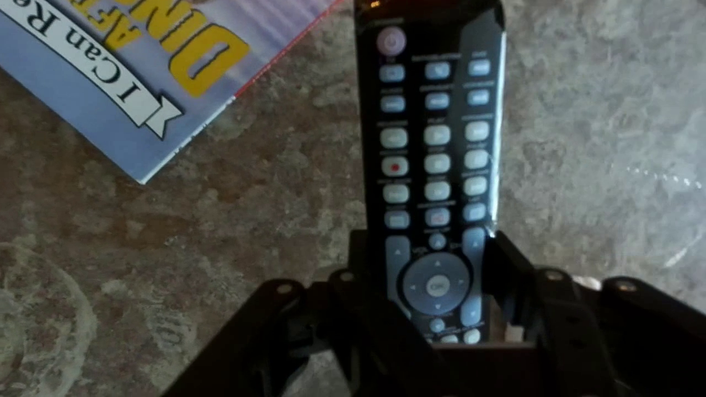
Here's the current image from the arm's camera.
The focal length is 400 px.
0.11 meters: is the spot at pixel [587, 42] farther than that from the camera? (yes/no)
yes

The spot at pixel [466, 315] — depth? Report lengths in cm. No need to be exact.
The camera is 15 centimeters from the spot at pixel [466, 315].

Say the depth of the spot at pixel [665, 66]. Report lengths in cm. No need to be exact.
Close to 22 centimeters.

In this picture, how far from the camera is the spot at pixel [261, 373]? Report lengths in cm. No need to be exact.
It's 9 centimeters away.

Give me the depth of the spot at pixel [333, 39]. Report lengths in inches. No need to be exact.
Around 7 inches.

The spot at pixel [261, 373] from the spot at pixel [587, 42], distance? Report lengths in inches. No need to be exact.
Just about 9 inches.

